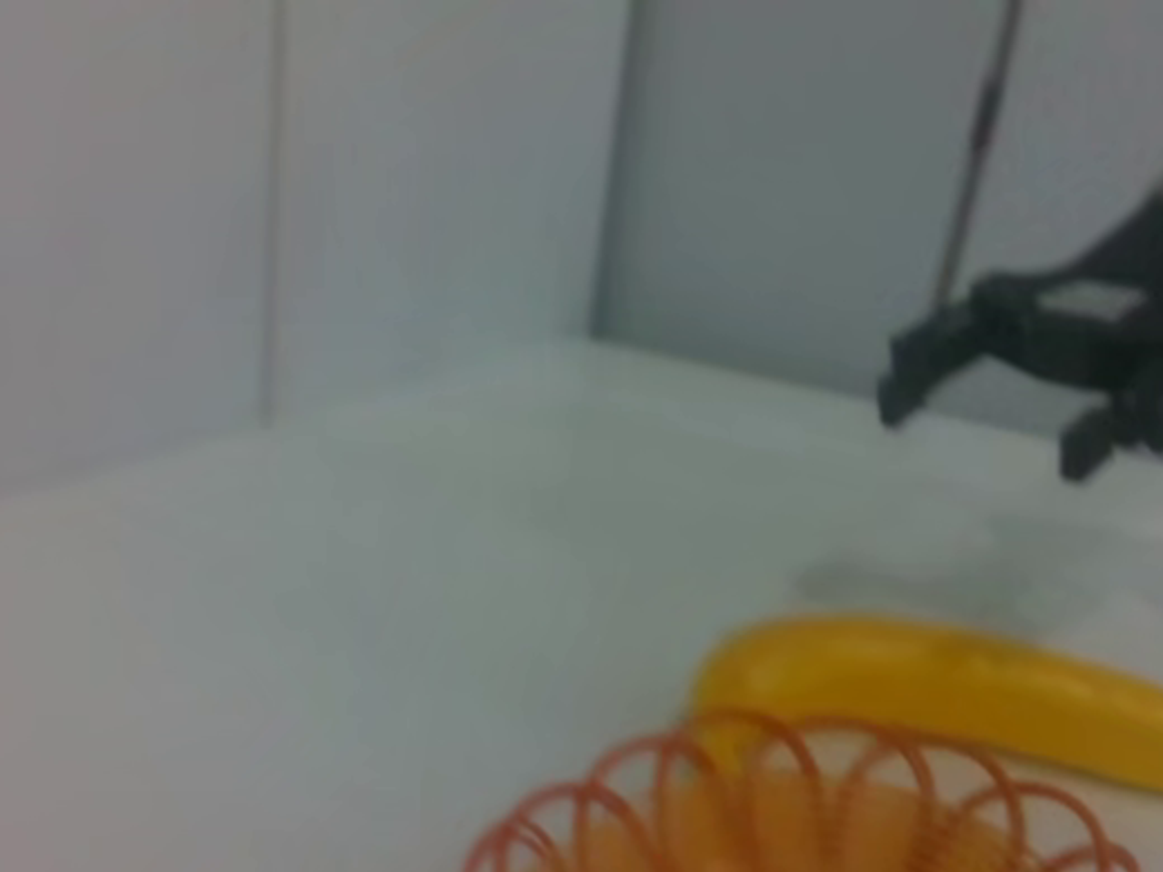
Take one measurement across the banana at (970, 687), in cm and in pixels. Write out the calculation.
Physical span ≈ 3.9 cm
Edges: (962, 739), (980, 635)
Span in the image = sqrt((980 - 962)^2 + (739 - 635)^2) = 106 px
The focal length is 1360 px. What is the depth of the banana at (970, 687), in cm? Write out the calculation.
Distance from the camera = focal length * physical span / span in the image = 1360 * 3.9 / 106 = 50.0 cm
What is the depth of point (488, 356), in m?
0.953
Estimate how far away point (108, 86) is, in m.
0.611
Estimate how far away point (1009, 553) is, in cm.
70.7
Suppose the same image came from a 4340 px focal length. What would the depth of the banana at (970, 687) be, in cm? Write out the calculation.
Distance from the camera = focal length * physical span / span in the image = 4340 * 3.9 / 106 = 159.7 cm
